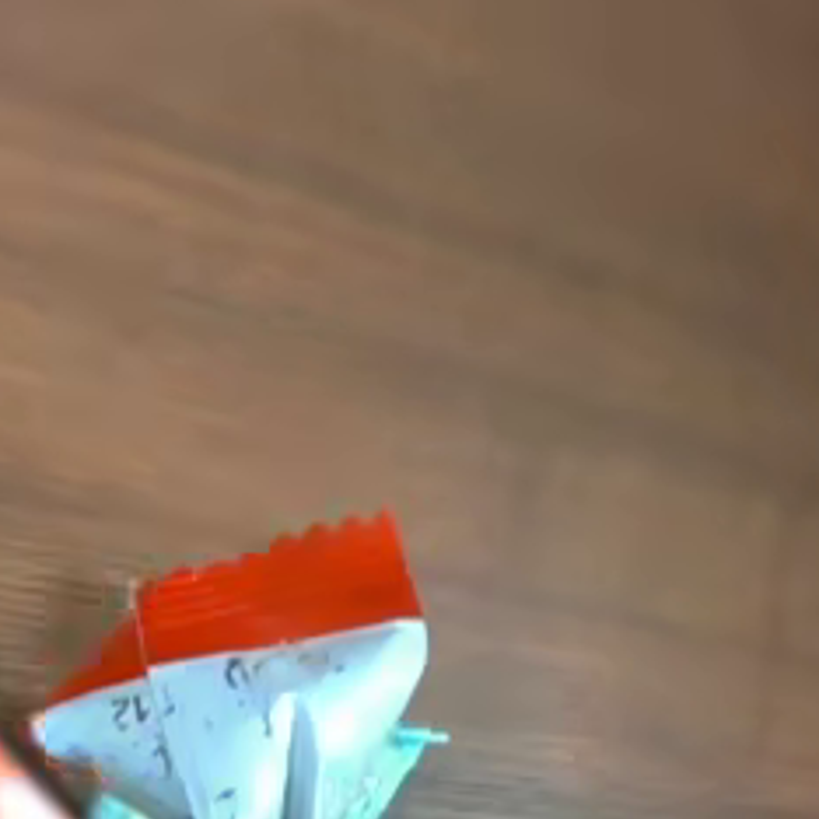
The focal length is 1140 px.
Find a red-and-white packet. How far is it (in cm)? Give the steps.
Pixel: (236, 705)
Edge pixels: (155, 816), (410, 582)
Span in the image = √((410 − 155)² + (816 − 582)²) = 346 px
Physical span ≈ 2.9 cm
Depth = focal length × physical span ÷ span in the image = 1140 × 2.9 ÷ 346 = 9.6 cm
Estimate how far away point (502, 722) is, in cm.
32.5
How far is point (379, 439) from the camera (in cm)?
32.0
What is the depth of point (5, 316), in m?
0.280
